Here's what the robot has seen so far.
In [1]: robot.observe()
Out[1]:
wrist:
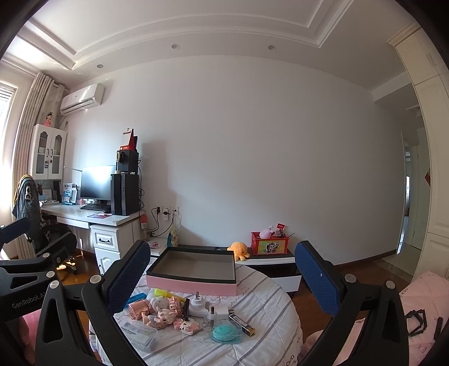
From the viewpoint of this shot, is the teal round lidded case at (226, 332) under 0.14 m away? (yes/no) no
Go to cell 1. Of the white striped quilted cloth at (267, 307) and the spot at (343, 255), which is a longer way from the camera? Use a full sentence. Comparing how far the white striped quilted cloth at (267, 307) and the spot at (343, 255) are from the camera, the farther is the spot at (343, 255).
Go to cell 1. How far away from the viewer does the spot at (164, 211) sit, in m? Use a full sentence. Relative to the camera, the spot at (164, 211) sits at a depth of 1.65 m.
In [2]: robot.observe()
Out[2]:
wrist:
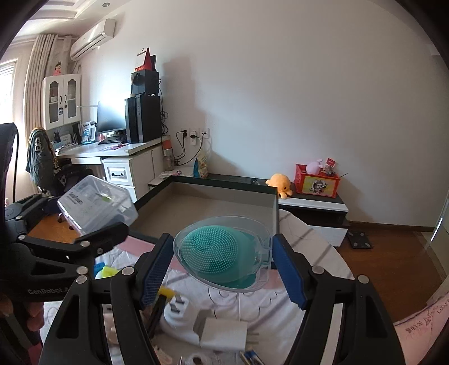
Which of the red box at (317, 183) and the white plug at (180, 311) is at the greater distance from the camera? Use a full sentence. Of the red box at (317, 183) and the white plug at (180, 311), the camera is farther from the red box.
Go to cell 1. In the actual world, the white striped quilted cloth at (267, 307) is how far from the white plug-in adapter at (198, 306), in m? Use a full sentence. The actual distance between the white striped quilted cloth at (267, 307) and the white plug-in adapter at (198, 306) is close to 0.19 m.
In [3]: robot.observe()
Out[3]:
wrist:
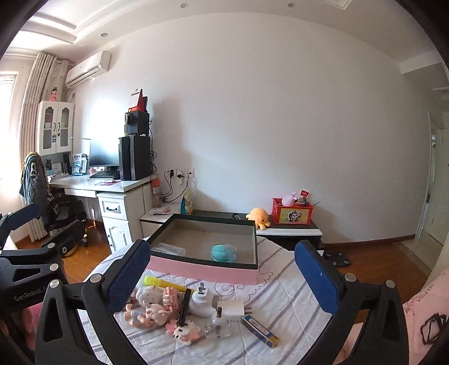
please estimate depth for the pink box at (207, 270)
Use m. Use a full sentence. From the viewpoint of this photo, the pink box at (207, 270) is 0.35 m away.
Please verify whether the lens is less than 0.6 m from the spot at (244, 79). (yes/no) no
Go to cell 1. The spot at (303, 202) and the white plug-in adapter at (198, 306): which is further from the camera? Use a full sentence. Of the spot at (303, 202) and the white plug-in adapter at (198, 306), the more distant from the viewpoint is the spot at (303, 202).
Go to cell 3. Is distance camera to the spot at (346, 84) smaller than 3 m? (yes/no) yes
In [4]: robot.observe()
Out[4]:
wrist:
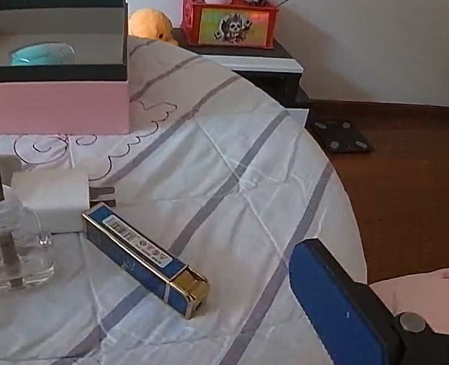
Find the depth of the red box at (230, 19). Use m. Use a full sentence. Measured from the camera, the red box at (230, 19) is 1.28 m away.
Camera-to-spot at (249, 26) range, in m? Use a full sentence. The distance between the lens and the spot at (249, 26) is 1.31 m.
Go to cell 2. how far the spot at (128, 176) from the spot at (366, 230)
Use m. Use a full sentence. Measured in 3D, the distance from the spot at (128, 176) to the spot at (366, 230) is 2.23 m.
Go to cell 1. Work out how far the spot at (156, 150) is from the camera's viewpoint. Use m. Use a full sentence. The spot at (156, 150) sits 1.68 m from the camera.
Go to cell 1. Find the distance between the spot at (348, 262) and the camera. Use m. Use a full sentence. The scene depth at the spot at (348, 262) is 1.72 m.
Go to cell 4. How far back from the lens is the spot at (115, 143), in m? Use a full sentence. Relative to the camera, the spot at (115, 143) sits at a depth of 0.28 m.
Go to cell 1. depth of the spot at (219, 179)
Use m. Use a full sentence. The z-distance from the camera to the spot at (219, 179) is 1.69 m.
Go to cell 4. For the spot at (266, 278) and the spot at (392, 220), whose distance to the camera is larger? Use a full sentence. Of the spot at (266, 278) and the spot at (392, 220), the one sitting further away is the spot at (392, 220).
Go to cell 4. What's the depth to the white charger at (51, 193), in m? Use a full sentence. The distance between the lens and the white charger at (51, 193) is 0.21 m.
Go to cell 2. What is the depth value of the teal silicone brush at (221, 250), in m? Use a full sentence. The distance from the camera to the teal silicone brush at (221, 250) comes out to 0.10 m.
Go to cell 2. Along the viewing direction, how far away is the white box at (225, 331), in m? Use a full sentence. By my estimate, the white box at (225, 331) is 0.15 m from the camera.
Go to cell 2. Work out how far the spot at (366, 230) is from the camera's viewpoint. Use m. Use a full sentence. By my estimate, the spot at (366, 230) is 1.30 m from the camera.
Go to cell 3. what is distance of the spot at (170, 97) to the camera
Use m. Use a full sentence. The distance between the lens and the spot at (170, 97) is 1.44 m.
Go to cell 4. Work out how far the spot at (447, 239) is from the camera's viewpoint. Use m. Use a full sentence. Looking through the camera, the spot at (447, 239) is about 1.39 m away.
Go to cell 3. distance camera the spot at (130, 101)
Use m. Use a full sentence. The spot at (130, 101) is at a depth of 1.23 m.
